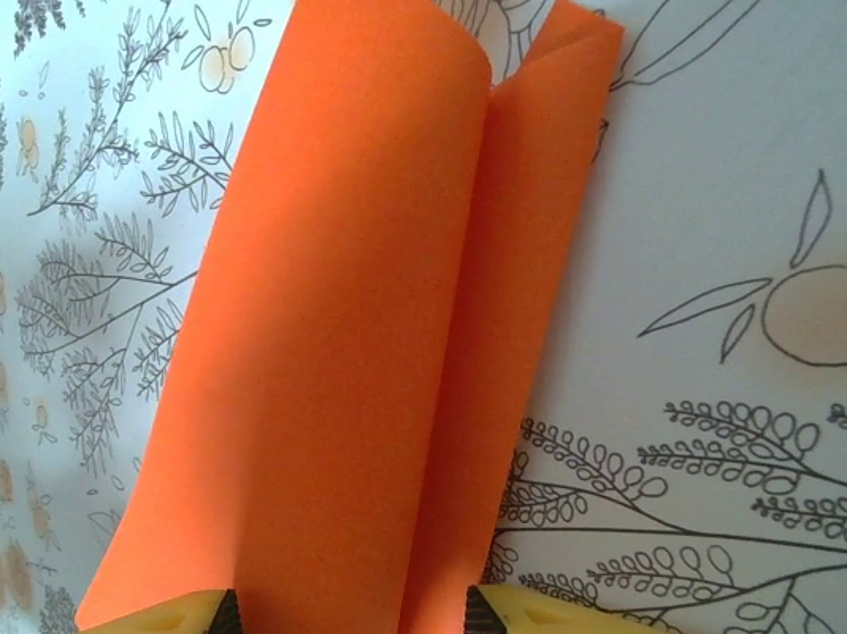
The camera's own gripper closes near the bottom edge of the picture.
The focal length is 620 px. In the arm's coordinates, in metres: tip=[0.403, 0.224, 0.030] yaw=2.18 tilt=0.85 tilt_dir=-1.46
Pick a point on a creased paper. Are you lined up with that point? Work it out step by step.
Creased paper: pixel (343, 398)
Spot straight below the gripper: (355, 615)
Gap right in the picture ~ 0.001 m
Gap up in the picture ~ 0.033 m
Picture right, in the arm's axes = (cos(yaw), sin(yaw)) = (cos(2.18), sin(2.18)) = (-0.572, 0.820)
Picture up, in the arm's axes = (-sin(yaw), cos(yaw)) = (-0.820, -0.572)
Move = gap right * picture right + gap up * picture up = 0.001 * (-0.572, 0.820) + 0.033 * (-0.820, -0.572) = (-0.028, -0.018) m
New position = tip + move = (0.403, 0.224) + (-0.028, -0.018) = (0.375, 0.206) m
Length of the move = sqrt((-0.028)**2 + (-0.018)**2) = 0.033 m
Lined up (within 0.02 m)? 0.033 >= 0.02, so no
